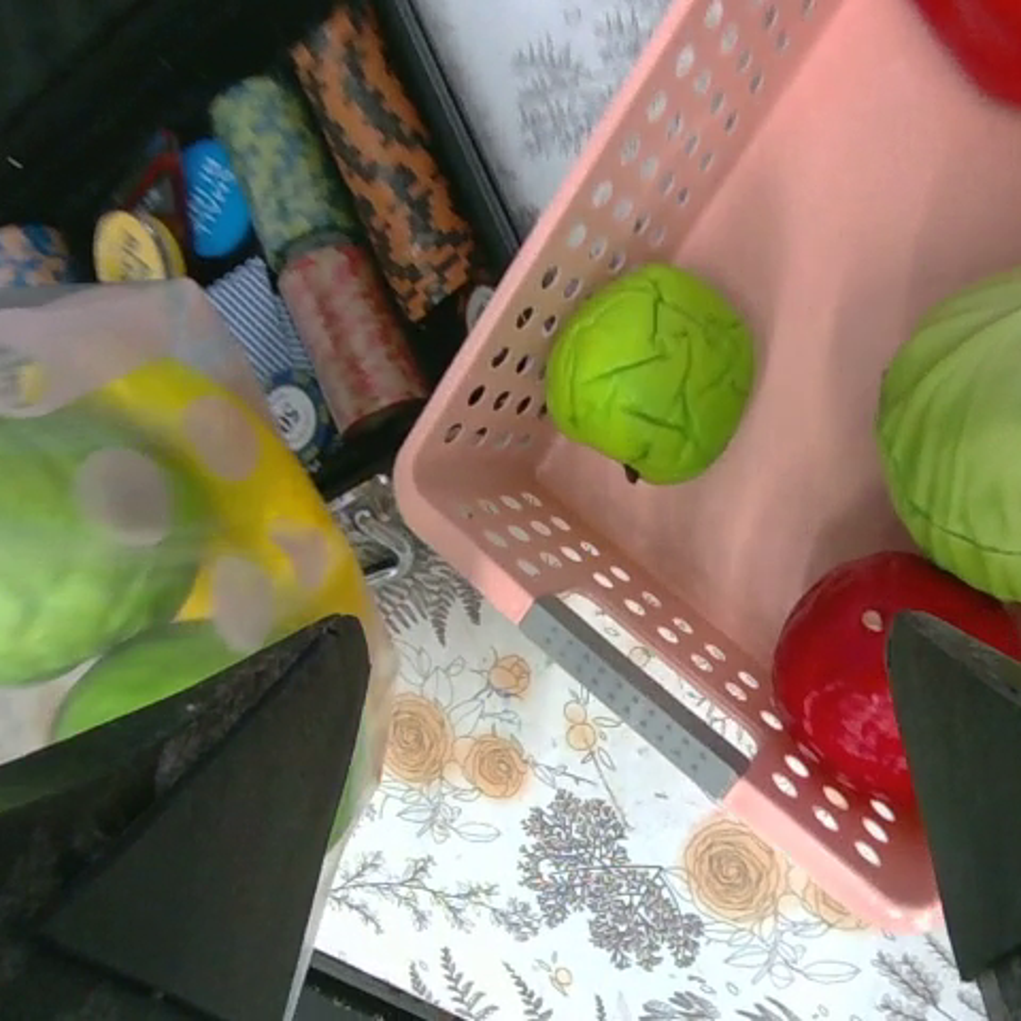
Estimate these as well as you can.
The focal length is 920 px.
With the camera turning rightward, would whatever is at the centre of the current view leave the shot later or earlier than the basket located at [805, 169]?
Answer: earlier
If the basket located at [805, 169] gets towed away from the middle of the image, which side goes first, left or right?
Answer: right
